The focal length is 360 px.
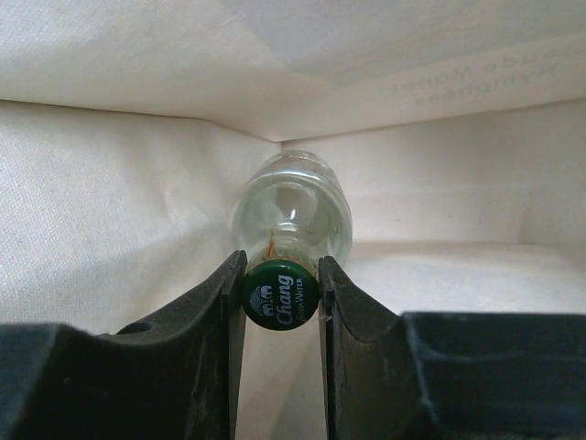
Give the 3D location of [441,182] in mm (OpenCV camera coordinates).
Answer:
(110, -27, 278)

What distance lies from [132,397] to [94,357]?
1.2 centimetres

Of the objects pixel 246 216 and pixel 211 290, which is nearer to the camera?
pixel 211 290

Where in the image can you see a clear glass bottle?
(293, 214)

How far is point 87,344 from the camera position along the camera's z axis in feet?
0.118

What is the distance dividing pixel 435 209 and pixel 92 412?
27.7cm

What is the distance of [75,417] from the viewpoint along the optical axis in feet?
0.114

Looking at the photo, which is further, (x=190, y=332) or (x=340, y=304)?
(x=340, y=304)

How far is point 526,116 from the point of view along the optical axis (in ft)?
0.820

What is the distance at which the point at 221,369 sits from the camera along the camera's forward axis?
85 mm

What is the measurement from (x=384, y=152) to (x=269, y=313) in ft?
0.671

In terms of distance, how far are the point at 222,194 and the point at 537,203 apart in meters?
0.227

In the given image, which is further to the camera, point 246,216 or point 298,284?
point 246,216

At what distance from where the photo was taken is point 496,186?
10.36 inches

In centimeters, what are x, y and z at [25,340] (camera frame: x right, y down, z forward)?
(-2.5, 1.1, 3.3)

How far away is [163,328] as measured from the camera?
0.230 feet

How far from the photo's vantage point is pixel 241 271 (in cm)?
12.3

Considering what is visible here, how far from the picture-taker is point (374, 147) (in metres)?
0.291
